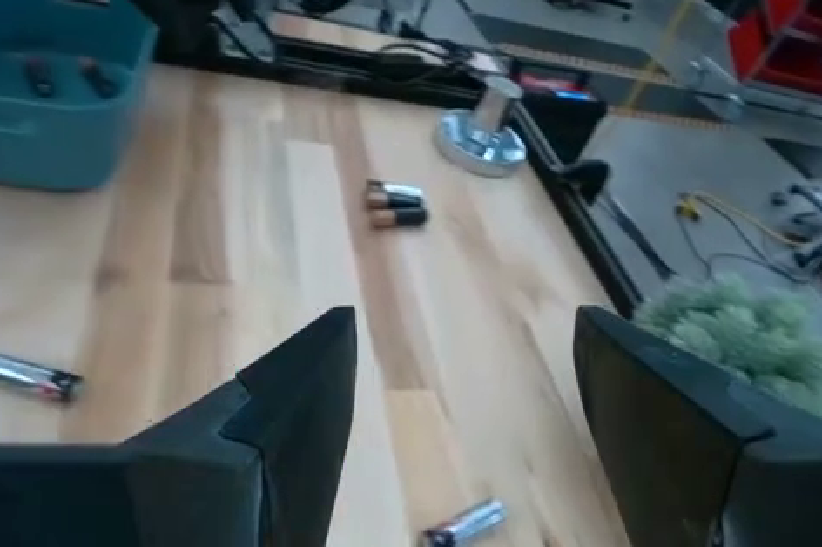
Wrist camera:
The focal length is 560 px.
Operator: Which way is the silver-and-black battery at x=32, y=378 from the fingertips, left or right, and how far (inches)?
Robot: Probably 8.1 in left.
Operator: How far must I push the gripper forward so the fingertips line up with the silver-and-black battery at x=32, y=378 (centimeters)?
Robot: Close to 14.5 cm.
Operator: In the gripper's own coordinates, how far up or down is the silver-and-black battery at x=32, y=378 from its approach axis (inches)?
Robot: You'd move 4.4 in down.
